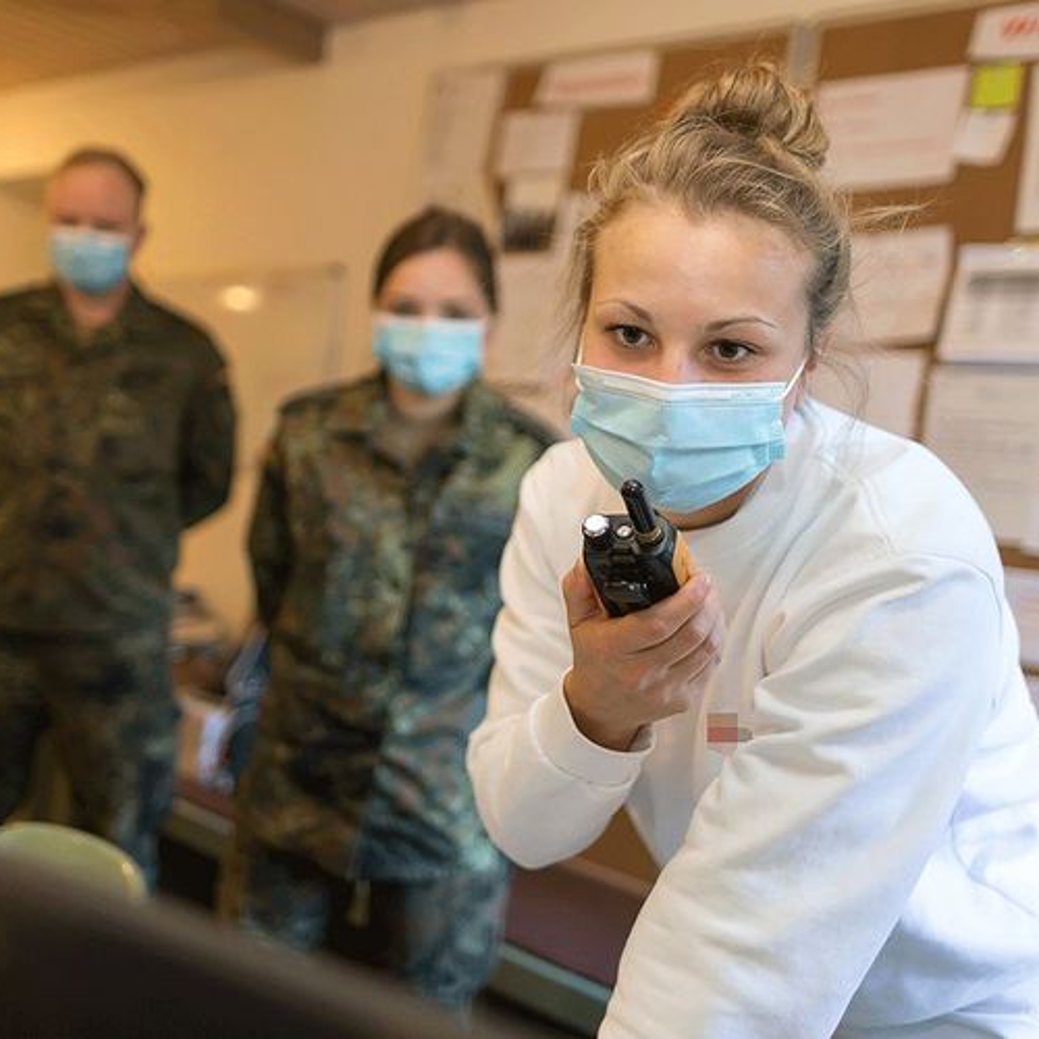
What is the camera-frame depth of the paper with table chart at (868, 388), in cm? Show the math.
Opposite edges: (808, 387), (925, 387)
Physical span across the view ≈ 23.0 cm
Apparent span = 925 - 808 = 117 px
Focal length ≈ 1180 px
Depth = focal length * physical span / apparent span = 1180 * 23.0 / 117 = 232.0 cm
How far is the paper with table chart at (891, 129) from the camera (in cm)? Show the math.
Opposite edges: (816, 100), (965, 100)
Physical span across the view ≈ 30.0 cm
Apparent span = 965 - 816 = 149 px
Depth = focal length * physical span / apparent span = 1180 * 30.0 / 149 = 237.6 cm
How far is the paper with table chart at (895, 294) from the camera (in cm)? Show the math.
Opposite edges: (895, 230), (895, 346)
Physical span across the view ≈ 22.8 cm
Apparent span = 346 - 230 = 116 px
Depth = focal length * physical span / apparent span = 1180 * 22.8 / 116 = 231.9 cm
